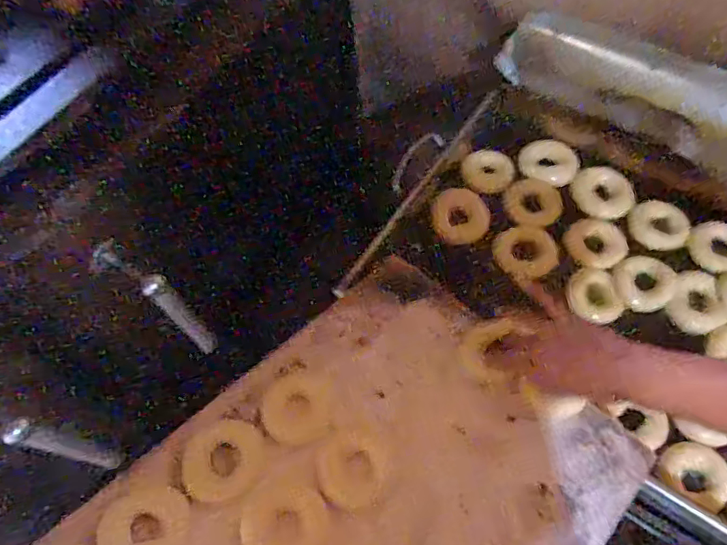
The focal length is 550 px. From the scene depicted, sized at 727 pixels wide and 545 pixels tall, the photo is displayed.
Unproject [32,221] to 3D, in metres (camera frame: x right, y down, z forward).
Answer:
(-0.322, -0.050, 0.553)

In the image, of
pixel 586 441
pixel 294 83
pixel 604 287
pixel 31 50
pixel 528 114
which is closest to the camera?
pixel 31 50

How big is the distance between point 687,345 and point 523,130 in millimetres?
442

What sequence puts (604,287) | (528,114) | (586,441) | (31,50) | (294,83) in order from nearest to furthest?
(31,50), (586,441), (294,83), (604,287), (528,114)

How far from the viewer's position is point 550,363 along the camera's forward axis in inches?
28.40

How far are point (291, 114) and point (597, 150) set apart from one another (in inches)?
21.49

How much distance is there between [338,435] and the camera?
0.64 m

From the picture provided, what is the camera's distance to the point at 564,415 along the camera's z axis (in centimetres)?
65.9

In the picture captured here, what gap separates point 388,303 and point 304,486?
0.26 meters

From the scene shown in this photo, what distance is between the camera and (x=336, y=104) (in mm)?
771

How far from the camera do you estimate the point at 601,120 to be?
927mm

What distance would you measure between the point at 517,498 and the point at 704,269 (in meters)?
0.49

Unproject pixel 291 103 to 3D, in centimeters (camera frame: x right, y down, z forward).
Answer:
(-9.5, -22.6, 73.9)

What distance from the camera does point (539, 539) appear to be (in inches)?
22.91

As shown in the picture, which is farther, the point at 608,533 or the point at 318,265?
the point at 318,265

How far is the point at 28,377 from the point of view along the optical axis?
55.8 centimetres

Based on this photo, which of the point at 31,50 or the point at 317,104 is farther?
the point at 317,104

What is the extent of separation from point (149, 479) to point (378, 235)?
1.396 ft

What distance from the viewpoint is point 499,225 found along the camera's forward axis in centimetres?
89.9

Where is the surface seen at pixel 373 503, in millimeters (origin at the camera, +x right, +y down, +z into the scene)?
(11, 249, 593)

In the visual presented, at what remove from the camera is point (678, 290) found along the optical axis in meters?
0.82

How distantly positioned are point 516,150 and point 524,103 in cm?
8.1

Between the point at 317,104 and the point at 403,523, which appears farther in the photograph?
the point at 317,104
